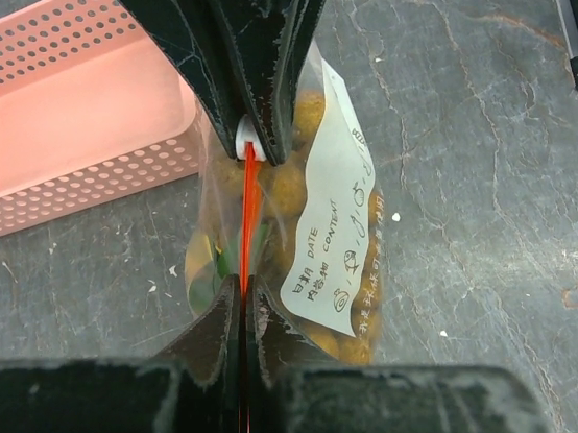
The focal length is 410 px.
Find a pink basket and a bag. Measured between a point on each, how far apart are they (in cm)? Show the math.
Pink basket: pixel (71, 112), depth ≈ 46.7 cm
Bag: pixel (317, 237), depth ≈ 17.2 cm
Offset across the image ≈ 27.4 cm
Depth offset = 46.7 - 17.2 = 29.5 cm
Straight-line distance = sqrt(offset across the image^2 + depth offset^2) = sqrt(27.4^2 + 29.5^2) = 40.3 cm
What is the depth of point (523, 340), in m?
0.29
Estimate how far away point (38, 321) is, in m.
0.40
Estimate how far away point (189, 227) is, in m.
0.39
